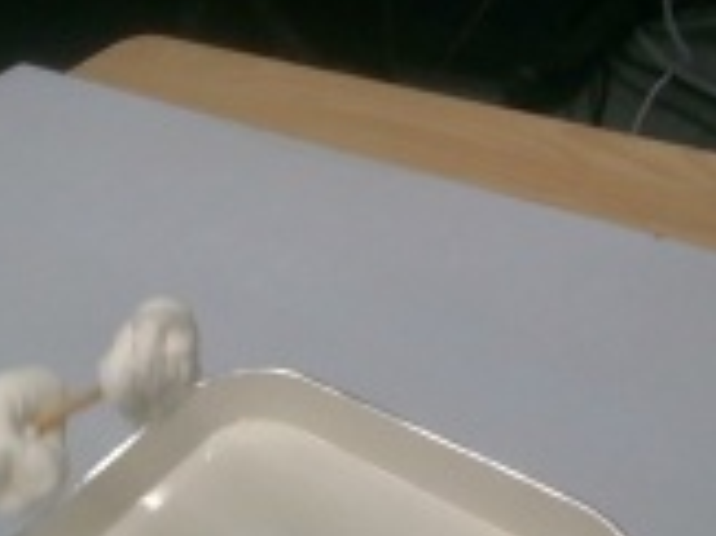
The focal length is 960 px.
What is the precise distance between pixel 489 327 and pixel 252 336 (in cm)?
8.5

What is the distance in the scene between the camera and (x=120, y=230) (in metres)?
0.421

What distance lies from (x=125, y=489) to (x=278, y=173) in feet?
0.651

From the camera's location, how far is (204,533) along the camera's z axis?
0.925 ft

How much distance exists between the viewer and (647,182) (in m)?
0.451

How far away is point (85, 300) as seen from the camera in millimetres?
381

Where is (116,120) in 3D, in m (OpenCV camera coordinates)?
(-0.131, -0.080, 0.508)

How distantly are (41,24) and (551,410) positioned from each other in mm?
774

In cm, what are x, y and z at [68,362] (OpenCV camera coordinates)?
(-11.1, 3.6, 35.1)

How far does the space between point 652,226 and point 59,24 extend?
713 millimetres

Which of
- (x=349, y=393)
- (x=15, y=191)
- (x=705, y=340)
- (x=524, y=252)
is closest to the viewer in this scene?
(x=349, y=393)

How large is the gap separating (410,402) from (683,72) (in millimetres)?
1545

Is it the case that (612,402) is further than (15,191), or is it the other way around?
(15,191)

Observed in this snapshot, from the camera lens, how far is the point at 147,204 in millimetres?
437

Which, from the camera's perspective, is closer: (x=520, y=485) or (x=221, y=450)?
(x=520, y=485)

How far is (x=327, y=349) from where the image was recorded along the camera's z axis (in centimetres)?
34.8

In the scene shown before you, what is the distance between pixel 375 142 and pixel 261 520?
26.0 centimetres

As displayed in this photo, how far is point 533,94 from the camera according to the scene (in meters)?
1.582

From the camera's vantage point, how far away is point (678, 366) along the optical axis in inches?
12.90

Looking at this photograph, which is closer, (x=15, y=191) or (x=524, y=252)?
(x=524, y=252)

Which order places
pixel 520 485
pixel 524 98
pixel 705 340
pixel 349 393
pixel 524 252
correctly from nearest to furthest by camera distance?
pixel 520 485
pixel 349 393
pixel 705 340
pixel 524 252
pixel 524 98

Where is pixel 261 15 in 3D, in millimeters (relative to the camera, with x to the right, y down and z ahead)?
(-153, -388, 1481)

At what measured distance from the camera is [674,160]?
46.4 cm
